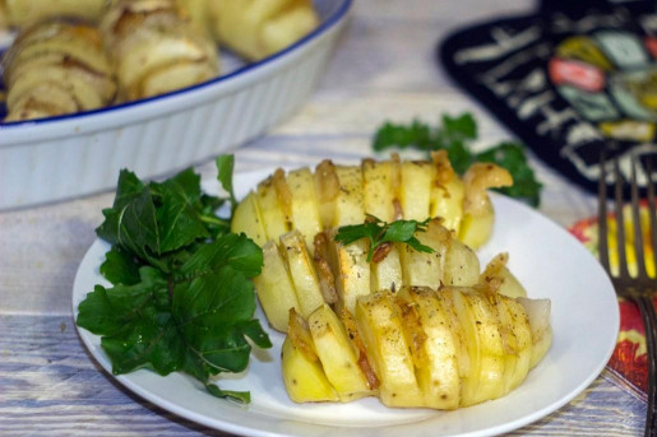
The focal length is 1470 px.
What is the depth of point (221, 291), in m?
0.523
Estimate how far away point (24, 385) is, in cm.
55.4
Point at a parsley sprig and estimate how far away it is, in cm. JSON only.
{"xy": [176, 282], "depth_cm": 55.0}
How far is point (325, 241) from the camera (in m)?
0.571
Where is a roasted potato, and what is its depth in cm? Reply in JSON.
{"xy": [355, 266], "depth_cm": 54.3}
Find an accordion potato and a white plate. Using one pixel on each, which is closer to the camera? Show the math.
Accordion potato: at (373, 199), depth: about 59.5 cm
White plate: at (410, 426), depth: about 50.8 cm
Depths: 50.8 < 59.5
Closer: white plate
